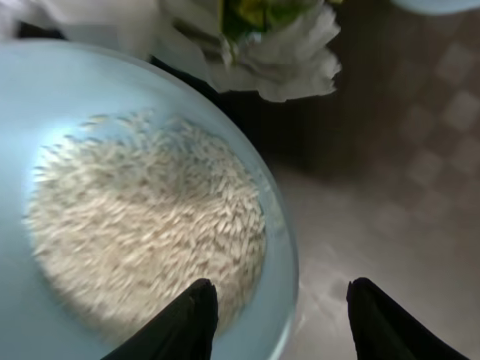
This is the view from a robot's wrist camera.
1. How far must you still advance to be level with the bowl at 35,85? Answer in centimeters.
2.5 cm.
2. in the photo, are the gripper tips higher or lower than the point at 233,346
Higher.
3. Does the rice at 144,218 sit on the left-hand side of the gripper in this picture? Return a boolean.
True
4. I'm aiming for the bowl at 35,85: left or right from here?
Left.
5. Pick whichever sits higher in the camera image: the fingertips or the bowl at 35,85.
The bowl at 35,85.
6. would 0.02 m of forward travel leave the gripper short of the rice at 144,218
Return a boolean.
True
